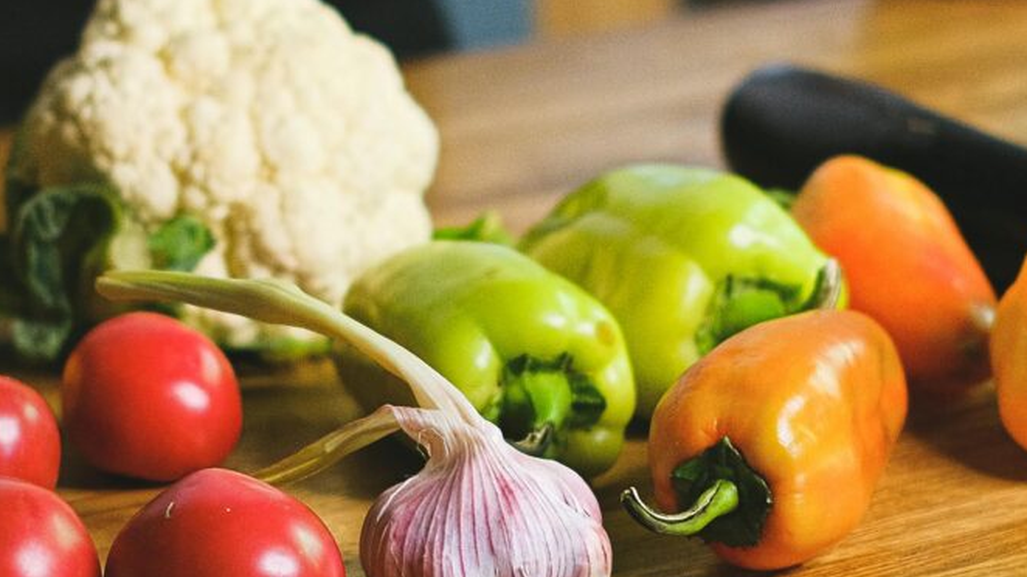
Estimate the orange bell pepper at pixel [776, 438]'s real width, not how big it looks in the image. 0.2 ft.
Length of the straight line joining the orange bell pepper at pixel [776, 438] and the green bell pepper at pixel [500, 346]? 0.4 ft.
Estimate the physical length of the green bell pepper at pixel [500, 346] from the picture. 0.3 ft.
